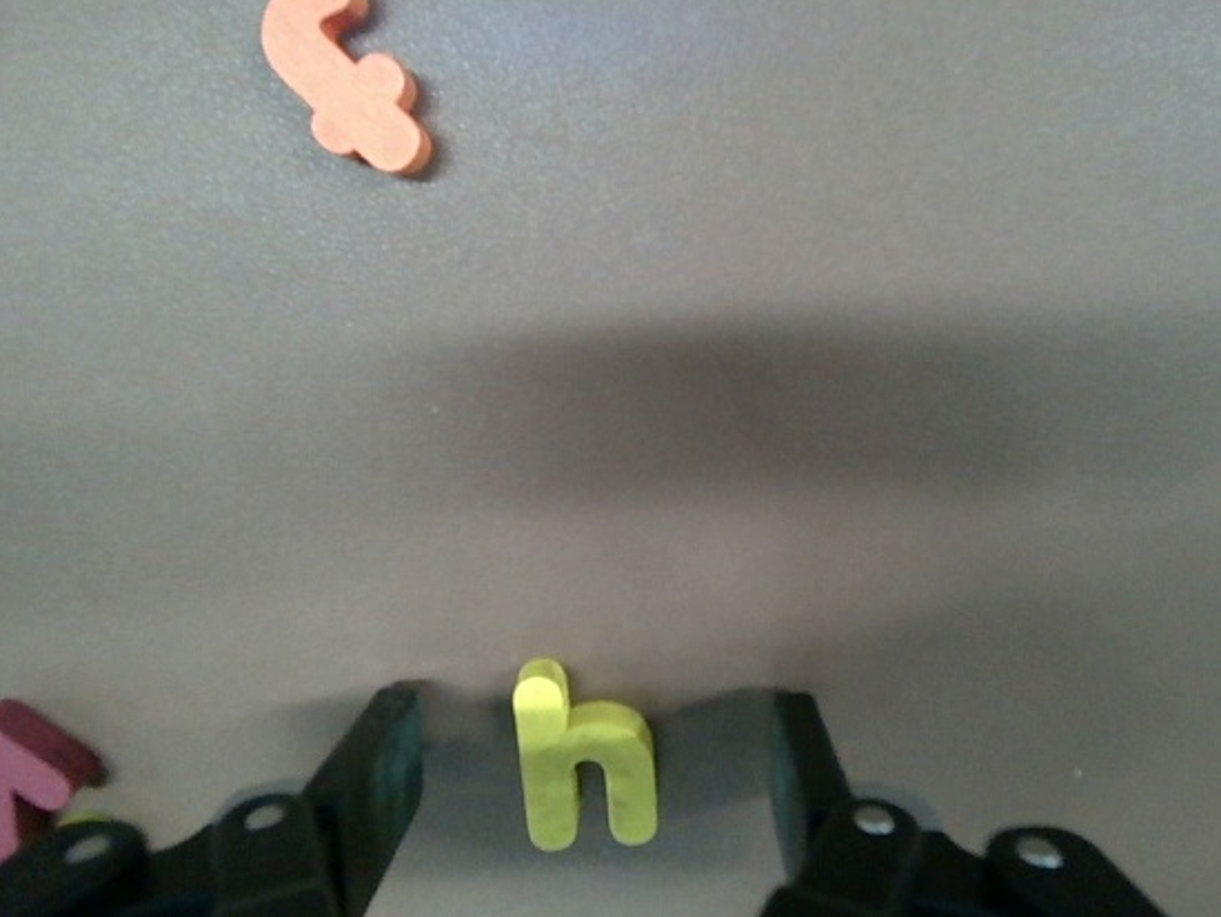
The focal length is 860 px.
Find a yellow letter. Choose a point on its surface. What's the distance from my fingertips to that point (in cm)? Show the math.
Where the fingertips would meet: at (601, 731), depth ≈ 16.4 cm
Yellow letter: at (600, 731), depth ≈ 14.6 cm
Ahead = object depth - fingertip depth = 14.6 - 16.4 = -1.8 cm
Right of the fingertips ≈ 0.1 cm
Down from the fingertips ≈ -0.6 cm
Straight-line distance = sqrt(ahead^2 + right^2 + down^2) = sqrt((-1.8)^2 + 0.1^2 + (-0.6)^2) = 1.9 cm
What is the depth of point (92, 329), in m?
0.141
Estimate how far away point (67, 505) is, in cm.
14.6
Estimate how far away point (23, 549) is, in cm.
14.8
